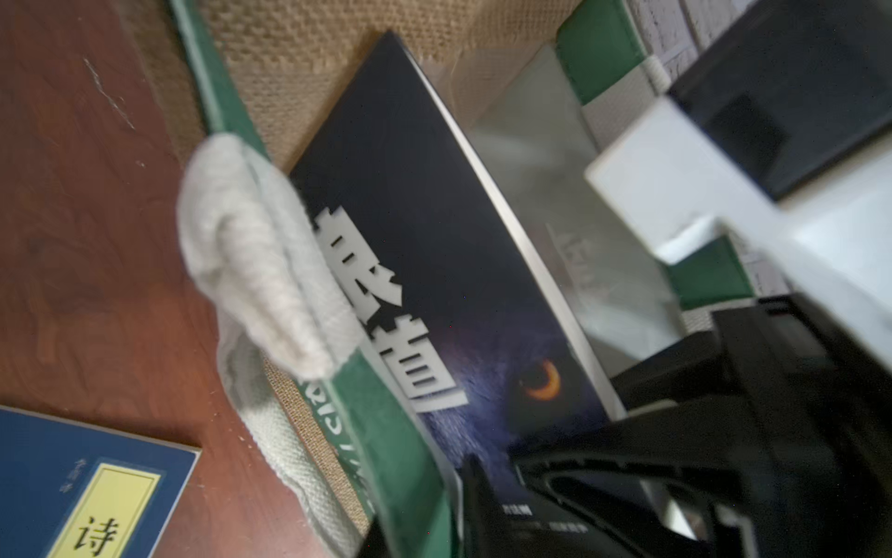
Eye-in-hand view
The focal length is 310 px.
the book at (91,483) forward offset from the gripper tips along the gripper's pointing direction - 5.2 cm
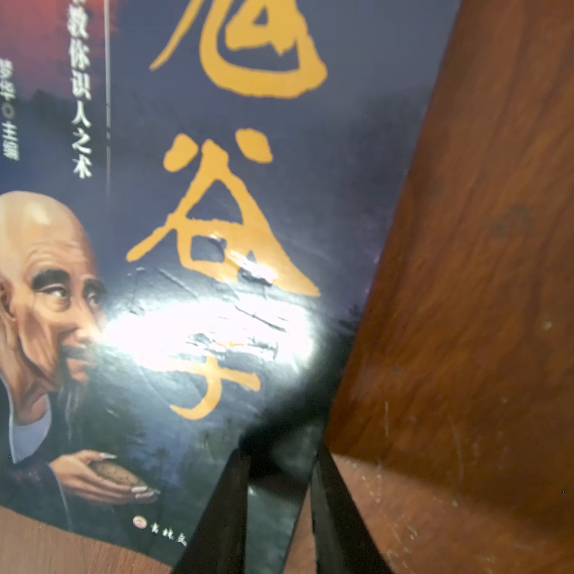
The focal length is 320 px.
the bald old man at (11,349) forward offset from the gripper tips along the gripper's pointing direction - 2.7 cm
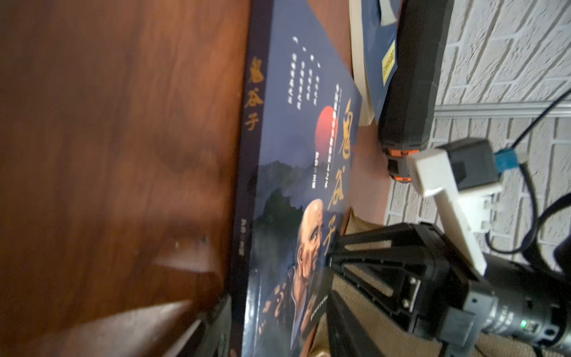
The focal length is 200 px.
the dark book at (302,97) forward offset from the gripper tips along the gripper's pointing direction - 5.5 cm
